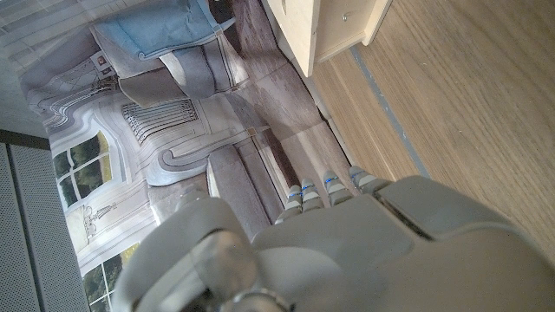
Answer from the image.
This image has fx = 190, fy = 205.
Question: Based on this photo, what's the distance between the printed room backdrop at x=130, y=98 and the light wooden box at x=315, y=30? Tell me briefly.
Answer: About 62 centimetres.

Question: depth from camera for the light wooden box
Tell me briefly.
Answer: 21 centimetres or so.

